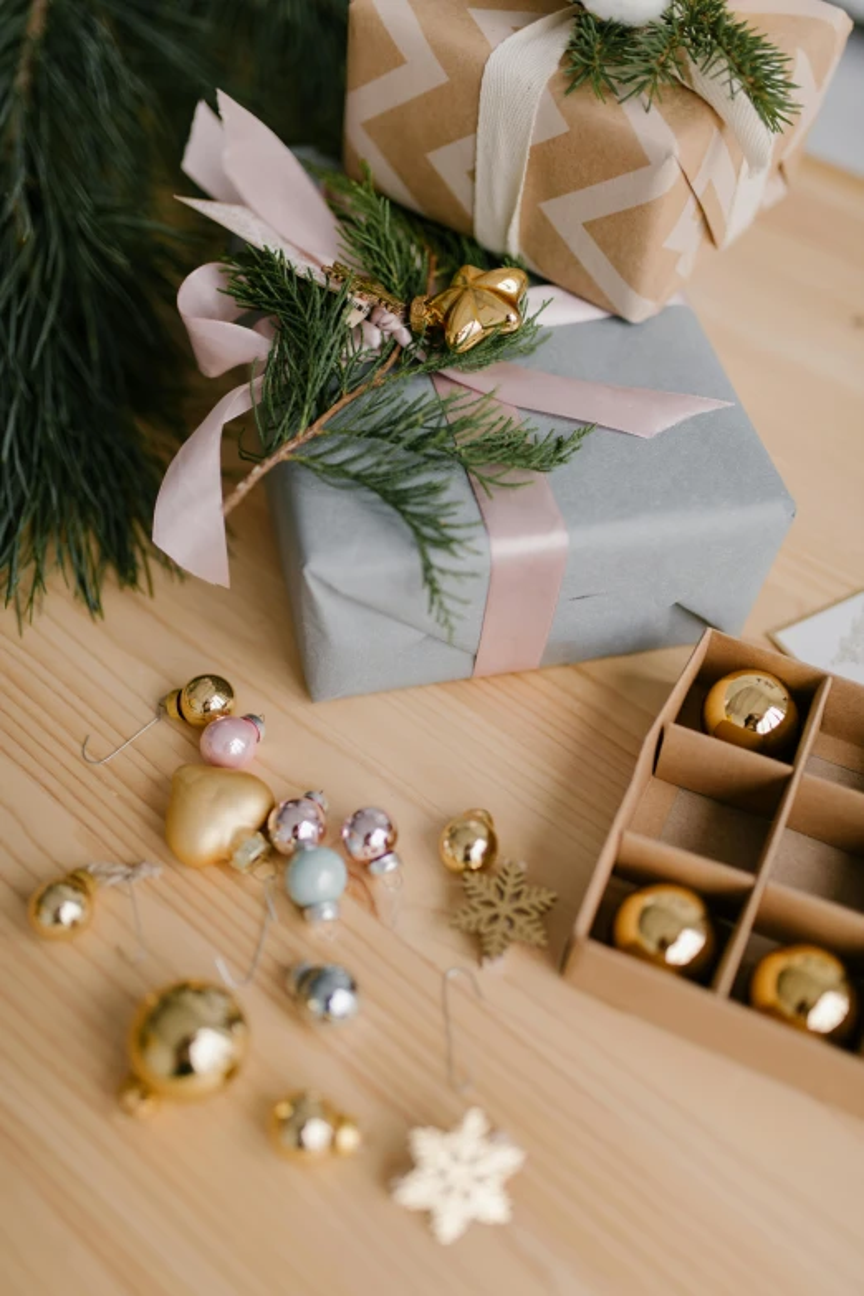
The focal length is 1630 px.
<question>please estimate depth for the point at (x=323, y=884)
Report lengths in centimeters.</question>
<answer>55.5 centimeters</answer>
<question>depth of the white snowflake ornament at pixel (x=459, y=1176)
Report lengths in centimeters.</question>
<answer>50.8 centimeters</answer>
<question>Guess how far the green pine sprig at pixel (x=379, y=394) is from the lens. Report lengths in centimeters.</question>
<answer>60.7 centimeters</answer>
